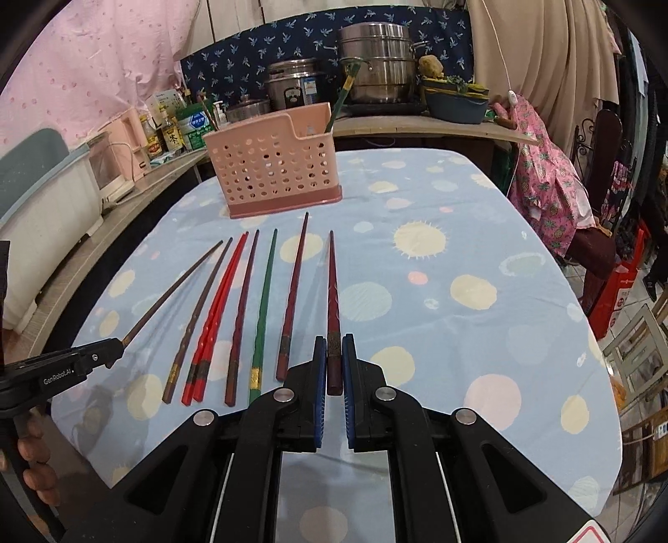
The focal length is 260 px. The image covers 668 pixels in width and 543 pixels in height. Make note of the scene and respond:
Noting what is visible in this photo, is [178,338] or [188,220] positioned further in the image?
[188,220]

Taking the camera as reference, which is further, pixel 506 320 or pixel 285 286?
pixel 285 286

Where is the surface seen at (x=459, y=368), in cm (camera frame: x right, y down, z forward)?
(9.3, 6.5, 17.0)

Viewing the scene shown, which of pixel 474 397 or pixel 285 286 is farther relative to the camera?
pixel 285 286

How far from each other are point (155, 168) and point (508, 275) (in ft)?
3.08

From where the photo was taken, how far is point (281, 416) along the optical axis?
0.07 meters

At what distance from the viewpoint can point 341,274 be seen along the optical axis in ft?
0.85

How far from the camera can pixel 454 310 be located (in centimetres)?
20.8

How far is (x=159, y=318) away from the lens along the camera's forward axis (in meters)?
0.25

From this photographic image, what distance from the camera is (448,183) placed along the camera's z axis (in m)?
0.38

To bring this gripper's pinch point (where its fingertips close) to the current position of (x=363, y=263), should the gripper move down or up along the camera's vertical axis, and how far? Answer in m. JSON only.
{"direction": "up", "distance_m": 0.054}

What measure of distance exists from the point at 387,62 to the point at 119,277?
939 mm

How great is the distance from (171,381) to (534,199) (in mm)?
1051

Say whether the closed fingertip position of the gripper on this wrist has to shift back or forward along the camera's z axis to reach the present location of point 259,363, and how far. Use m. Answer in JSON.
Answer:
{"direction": "forward", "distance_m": 0.065}

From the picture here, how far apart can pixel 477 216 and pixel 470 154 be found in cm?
60.8

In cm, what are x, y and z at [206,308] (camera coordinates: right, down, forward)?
(-14.0, 3.0, 25.5)

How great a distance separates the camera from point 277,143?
0.31 metres

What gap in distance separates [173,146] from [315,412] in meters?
1.19

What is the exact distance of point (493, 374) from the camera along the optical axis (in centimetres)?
16.0

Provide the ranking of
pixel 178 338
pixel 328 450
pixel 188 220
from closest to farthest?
pixel 328 450 < pixel 178 338 < pixel 188 220

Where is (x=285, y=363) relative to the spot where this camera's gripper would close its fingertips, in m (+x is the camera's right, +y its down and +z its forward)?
(-0.040, 0.028, 0.064)

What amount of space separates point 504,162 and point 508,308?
0.84 metres

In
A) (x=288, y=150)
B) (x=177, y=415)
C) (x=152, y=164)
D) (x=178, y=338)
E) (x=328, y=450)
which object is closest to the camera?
(x=328, y=450)

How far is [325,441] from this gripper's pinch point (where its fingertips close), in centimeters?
7.4

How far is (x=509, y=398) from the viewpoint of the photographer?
14.3 cm

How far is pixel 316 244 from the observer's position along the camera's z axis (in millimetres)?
302

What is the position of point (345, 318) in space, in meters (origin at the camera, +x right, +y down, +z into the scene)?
(0.008, 0.033, 0.222)
